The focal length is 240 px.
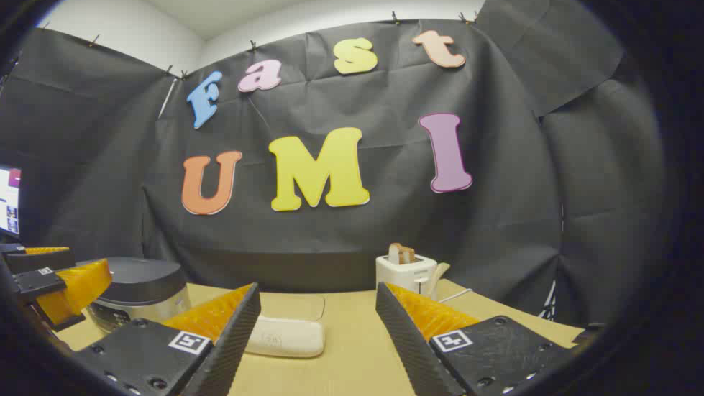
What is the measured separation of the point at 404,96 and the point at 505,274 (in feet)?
2.74

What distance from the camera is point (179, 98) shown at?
1004 millimetres

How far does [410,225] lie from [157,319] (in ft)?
2.43

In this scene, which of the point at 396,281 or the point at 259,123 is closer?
the point at 396,281

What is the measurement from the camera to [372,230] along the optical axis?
2.491 ft

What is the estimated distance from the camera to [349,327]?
51.4 centimetres

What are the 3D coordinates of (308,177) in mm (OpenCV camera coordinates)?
(-148, -81, 811)

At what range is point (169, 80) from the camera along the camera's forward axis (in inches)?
39.26

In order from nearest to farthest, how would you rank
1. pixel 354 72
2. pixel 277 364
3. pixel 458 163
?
pixel 277 364
pixel 458 163
pixel 354 72

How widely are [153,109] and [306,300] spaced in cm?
142.0

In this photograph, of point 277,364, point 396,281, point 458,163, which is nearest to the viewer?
point 277,364

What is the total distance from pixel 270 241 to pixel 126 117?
1143 mm

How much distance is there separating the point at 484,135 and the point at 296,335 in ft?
2.94

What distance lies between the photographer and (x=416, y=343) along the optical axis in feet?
0.27

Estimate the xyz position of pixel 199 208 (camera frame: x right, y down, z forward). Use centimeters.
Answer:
(-63.2, 4.6, 84.1)

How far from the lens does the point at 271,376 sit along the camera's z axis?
0.28 metres

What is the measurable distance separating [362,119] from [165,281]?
0.81 metres

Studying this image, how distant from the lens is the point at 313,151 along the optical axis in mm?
826

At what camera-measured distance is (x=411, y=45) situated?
83.9cm

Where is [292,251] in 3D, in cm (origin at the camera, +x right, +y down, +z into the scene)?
(-20.0, 21.0, 77.4)

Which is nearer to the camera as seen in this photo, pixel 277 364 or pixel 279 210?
pixel 277 364

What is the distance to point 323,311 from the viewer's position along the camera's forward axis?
0.62m

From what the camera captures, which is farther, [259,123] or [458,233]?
[259,123]
